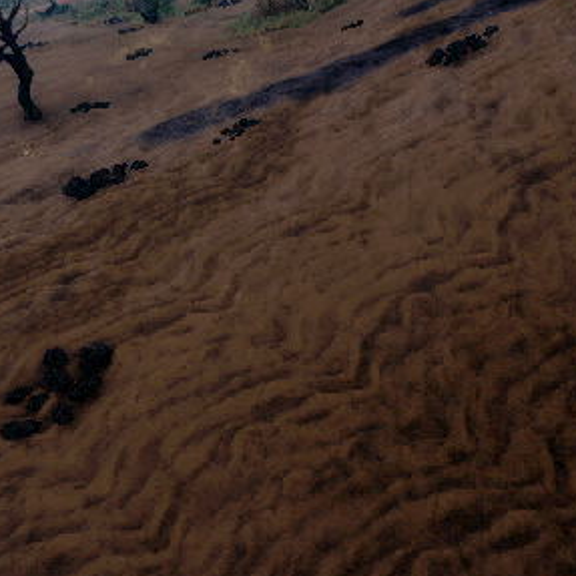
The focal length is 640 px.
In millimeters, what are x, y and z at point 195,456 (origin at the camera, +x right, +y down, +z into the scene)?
(-497, 946, 3609)

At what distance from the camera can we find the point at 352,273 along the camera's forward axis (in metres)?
4.67

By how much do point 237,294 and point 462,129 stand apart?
2503mm

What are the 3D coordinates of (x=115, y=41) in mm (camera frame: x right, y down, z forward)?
(-3984, -5841, 18529)

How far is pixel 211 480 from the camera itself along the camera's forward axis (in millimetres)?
3441

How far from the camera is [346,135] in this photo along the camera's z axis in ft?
22.0

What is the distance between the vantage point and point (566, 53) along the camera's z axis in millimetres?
6123

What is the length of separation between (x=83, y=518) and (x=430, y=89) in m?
5.31

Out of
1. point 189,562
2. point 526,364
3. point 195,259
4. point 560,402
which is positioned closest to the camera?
point 189,562

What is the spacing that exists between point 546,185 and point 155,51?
500 inches

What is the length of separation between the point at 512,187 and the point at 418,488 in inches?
109

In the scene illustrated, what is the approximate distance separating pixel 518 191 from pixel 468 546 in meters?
3.04

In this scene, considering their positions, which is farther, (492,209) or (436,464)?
(492,209)

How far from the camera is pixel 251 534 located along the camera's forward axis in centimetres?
302

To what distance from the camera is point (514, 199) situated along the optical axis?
4.76 metres

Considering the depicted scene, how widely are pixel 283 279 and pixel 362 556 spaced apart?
2487 mm

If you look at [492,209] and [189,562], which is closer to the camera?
[189,562]

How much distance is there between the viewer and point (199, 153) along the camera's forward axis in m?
7.90

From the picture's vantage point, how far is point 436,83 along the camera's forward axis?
273 inches

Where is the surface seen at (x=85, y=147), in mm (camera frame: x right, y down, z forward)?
(-2559, -1738, 9749)

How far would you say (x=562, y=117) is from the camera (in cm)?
531

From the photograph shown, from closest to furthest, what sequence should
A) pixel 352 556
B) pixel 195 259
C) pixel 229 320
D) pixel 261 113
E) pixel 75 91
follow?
1. pixel 352 556
2. pixel 229 320
3. pixel 195 259
4. pixel 261 113
5. pixel 75 91

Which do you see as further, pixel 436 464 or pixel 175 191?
pixel 175 191
